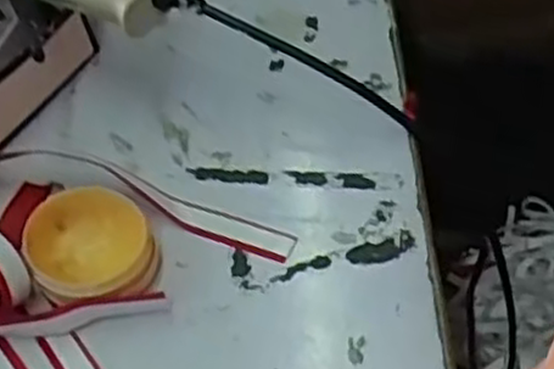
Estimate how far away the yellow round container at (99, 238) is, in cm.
38.5
